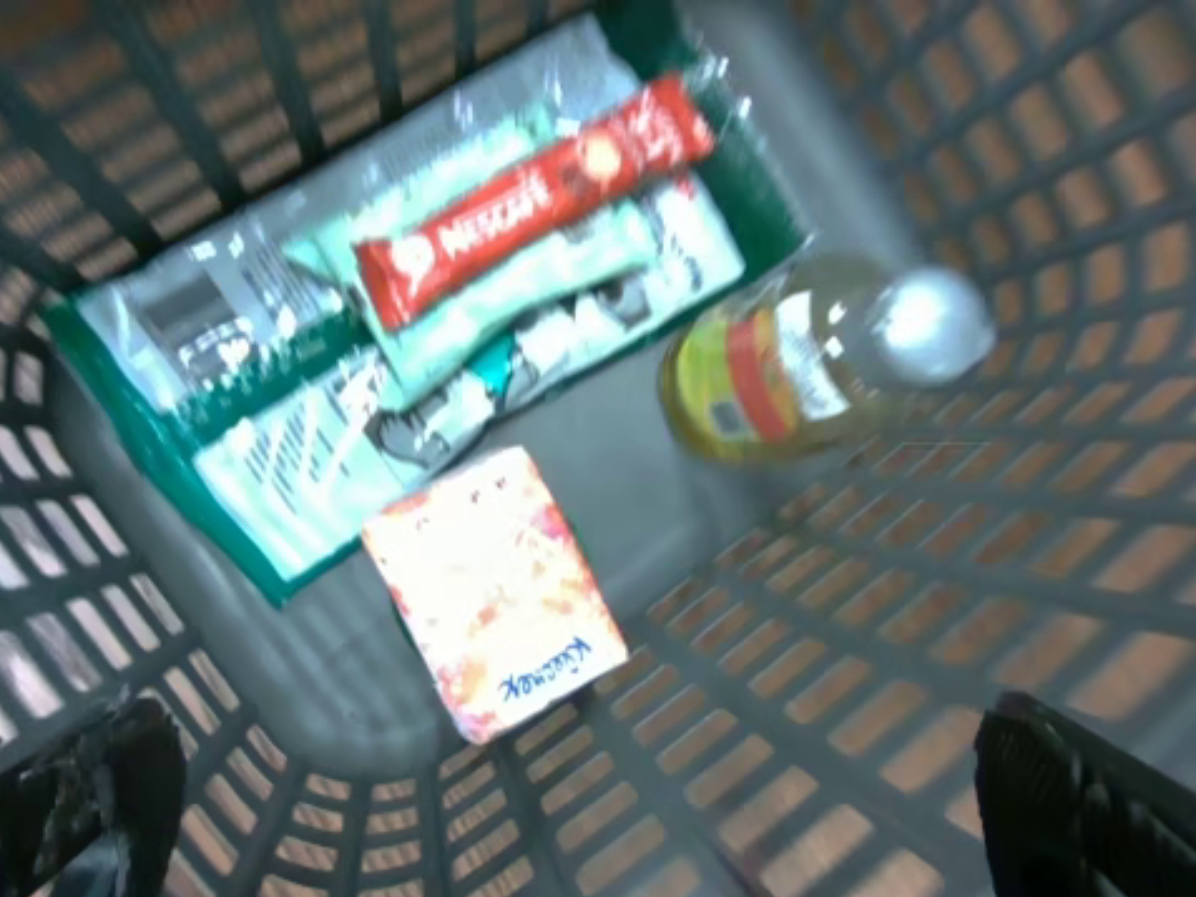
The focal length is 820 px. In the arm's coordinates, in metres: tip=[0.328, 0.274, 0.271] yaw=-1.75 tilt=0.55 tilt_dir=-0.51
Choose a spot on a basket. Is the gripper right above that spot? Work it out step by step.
Basket: at (1099, 543)
Where the gripper would land: (484, 603)
Offset right in the image ≈ 0.154 m
Offset up in the image ≈ 0.020 m
Image right, in the arm's axes = (cos(yaw), sin(yaw)) = (cos(-1.75), sin(-1.75)) = (-0.178, -0.984)
Image up, in the arm's axes = (-sin(yaw), cos(yaw)) = (0.984, -0.178)
Move = offset right × image right + offset up × image up = 0.154 × (-0.178, -0.984) + 0.020 × (0.984, -0.178) = (-0.008, -0.155) m
Target = tip + move = (0.328, 0.274) + (-0.008, -0.155) = (0.320, 0.119) m
Distance to move = √((-0.008)² + (-0.155)²) = 0.155 m
Lined up (within 0.02 m)? 0.155 ≥ 0.02, so no
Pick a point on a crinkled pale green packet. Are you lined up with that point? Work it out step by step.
Crinkled pale green packet: at (596, 250)
Where the gripper would land: (484, 603)
Offset right in the image ≈ 0.048 m
Offset up in the image ≈ 0.129 m
Image right, in the arm's axes = (cos(yaw), sin(yaw)) = (cos(-1.75), sin(-1.75)) = (-0.178, -0.984)
Image up, in the arm's axes = (-sin(yaw), cos(yaw)) = (0.984, -0.178)
Move = offset right × image right + offset up × image up = 0.048 × (-0.178, -0.984) + 0.129 × (0.984, -0.178) = (0.118, -0.070) m
Target = tip + move = (0.328, 0.274) + (0.118, -0.070) = (0.446, 0.204) m
Distance to move = √(0.118² + (-0.070)²) = 0.137 m
Lined up (within 0.02 m)? 0.137 ≥ 0.02, so no
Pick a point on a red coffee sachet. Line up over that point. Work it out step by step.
Red coffee sachet: at (646, 139)
Where the gripper would land: (484, 603)
Offset right in the image ≈ 0.065 m
Offset up in the image ≈ 0.171 m
Image right, in the arm's axes = (cos(yaw), sin(yaw)) = (cos(-1.75), sin(-1.75)) = (-0.178, -0.984)
Image up, in the arm's axes = (-sin(yaw), cos(yaw)) = (0.984, -0.178)
Move = offset right × image right + offset up × image up = 0.065 × (-0.178, -0.984) + 0.171 × (0.984, -0.178) = (0.157, -0.094) m
Target = tip + move = (0.328, 0.274) + (0.157, -0.094) = (0.485, 0.180) m
Distance to move = √(0.157² + (-0.094)²) = 0.183 m
Lined up before moving (within 0.02 m)? 0.183 ≥ 0.02, so no
